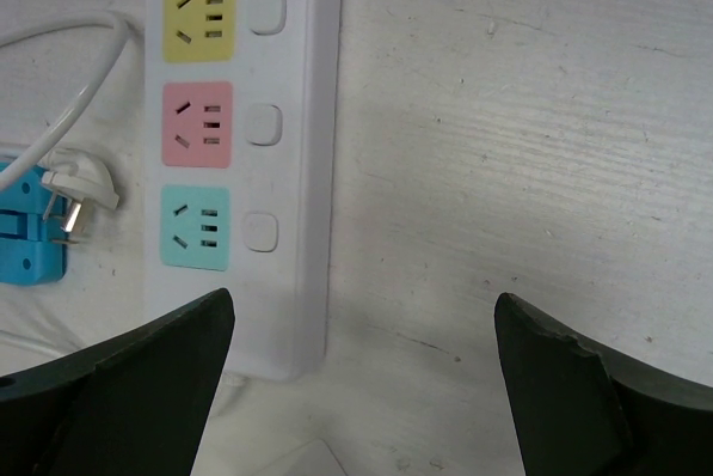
1. left shift needed to align gripper with the power strip at 243,29?
Yes.
2. How far ahead of your fingertips is the power strip at 243,29, counting only the way the gripper faces (mm)? Roughly is fine.
About 98 mm.
